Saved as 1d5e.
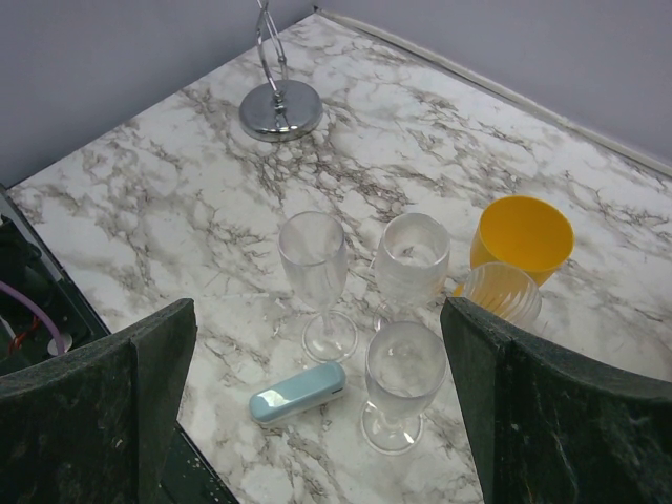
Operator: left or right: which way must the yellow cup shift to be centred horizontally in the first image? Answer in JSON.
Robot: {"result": "left"}
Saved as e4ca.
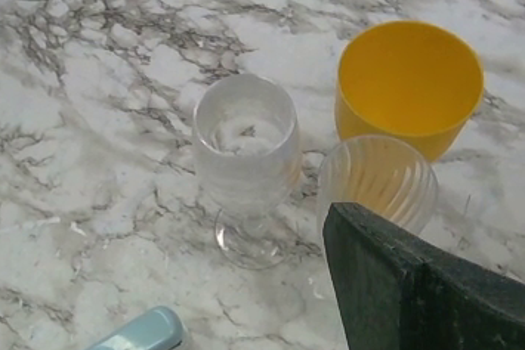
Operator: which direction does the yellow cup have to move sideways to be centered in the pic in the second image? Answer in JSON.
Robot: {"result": "left"}
